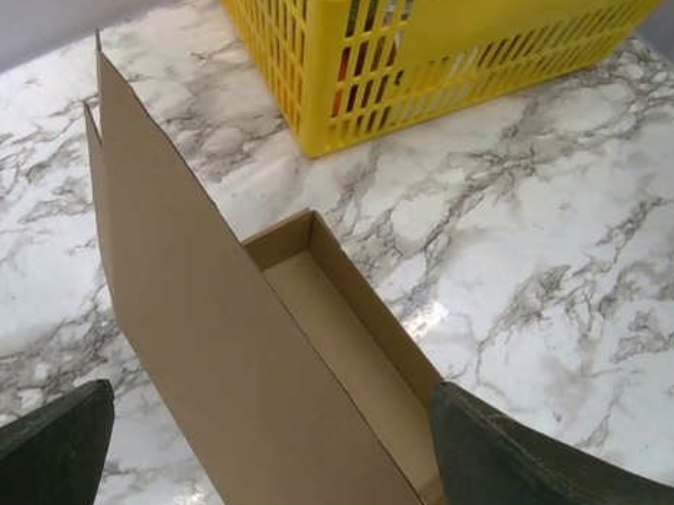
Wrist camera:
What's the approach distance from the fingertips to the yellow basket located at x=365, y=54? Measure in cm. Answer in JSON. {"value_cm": 35.8}
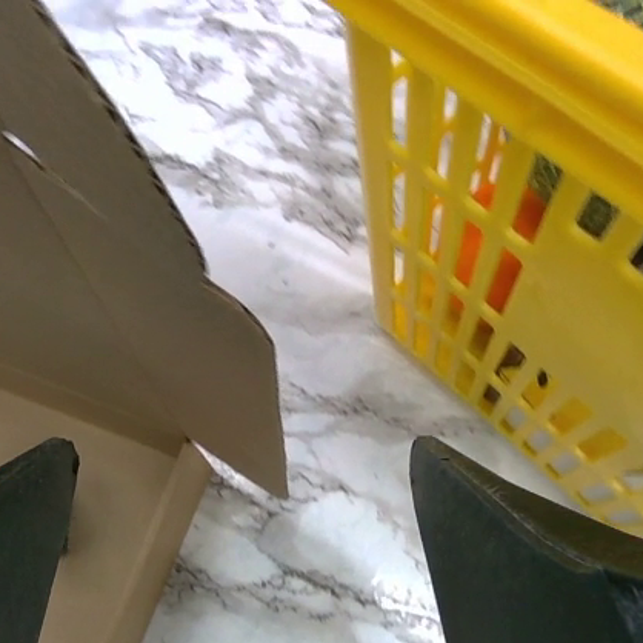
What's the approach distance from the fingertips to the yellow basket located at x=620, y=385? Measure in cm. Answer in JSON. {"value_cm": 3.5}
